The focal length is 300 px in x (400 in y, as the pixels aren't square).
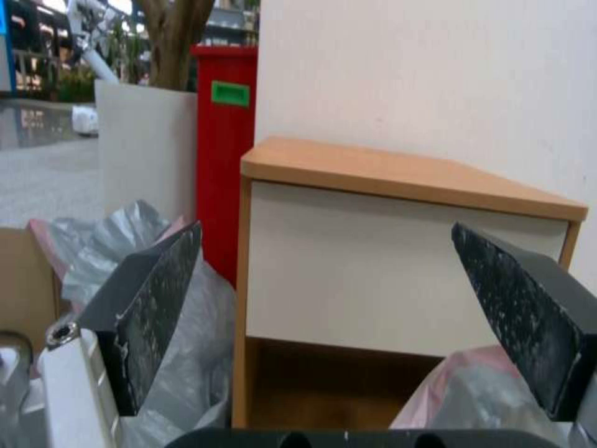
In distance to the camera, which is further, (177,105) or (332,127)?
(177,105)

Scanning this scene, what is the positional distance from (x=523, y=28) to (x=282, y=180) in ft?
2.10

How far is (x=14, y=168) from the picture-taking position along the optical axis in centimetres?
209.9

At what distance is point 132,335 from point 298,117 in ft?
2.02

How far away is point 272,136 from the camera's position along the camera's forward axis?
648 millimetres

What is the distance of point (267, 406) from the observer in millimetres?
576

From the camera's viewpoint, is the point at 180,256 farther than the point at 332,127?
No

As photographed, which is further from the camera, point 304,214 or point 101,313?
point 304,214

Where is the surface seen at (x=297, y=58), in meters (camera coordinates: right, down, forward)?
(-0.005, -0.259, 0.636)

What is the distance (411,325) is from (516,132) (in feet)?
1.72

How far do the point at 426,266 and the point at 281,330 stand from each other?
7.11 inches

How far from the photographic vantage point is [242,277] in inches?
13.96

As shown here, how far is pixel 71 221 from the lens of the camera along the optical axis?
708mm

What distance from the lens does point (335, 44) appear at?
0.63 m

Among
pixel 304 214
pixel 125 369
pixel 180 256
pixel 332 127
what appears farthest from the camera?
pixel 332 127

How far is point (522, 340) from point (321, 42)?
625mm

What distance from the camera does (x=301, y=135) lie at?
0.66 m

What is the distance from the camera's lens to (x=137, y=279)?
0.265ft

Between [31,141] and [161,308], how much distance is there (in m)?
3.93

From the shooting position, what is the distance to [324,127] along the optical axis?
2.178 feet

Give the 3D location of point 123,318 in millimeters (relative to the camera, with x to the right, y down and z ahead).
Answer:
(-41, 16, 70)

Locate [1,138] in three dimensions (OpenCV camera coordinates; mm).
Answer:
(-2845, -608, 2868)

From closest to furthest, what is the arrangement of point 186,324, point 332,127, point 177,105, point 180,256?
1. point 180,256
2. point 186,324
3. point 332,127
4. point 177,105
